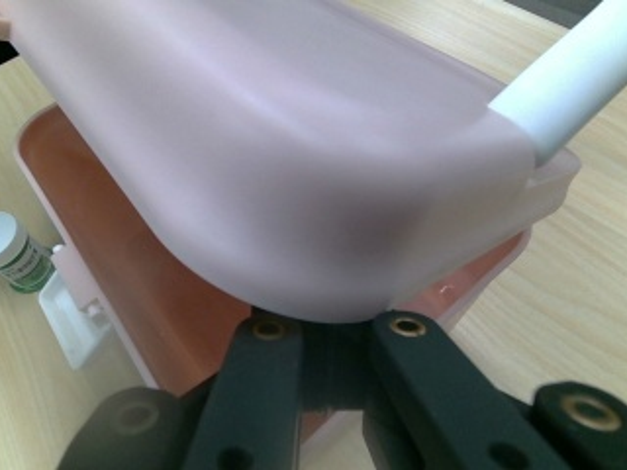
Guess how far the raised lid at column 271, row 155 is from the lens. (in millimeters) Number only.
64
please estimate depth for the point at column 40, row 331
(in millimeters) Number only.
287
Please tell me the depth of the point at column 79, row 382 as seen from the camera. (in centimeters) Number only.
26.8
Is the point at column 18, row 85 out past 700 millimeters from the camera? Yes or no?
No
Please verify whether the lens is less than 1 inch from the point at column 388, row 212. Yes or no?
No
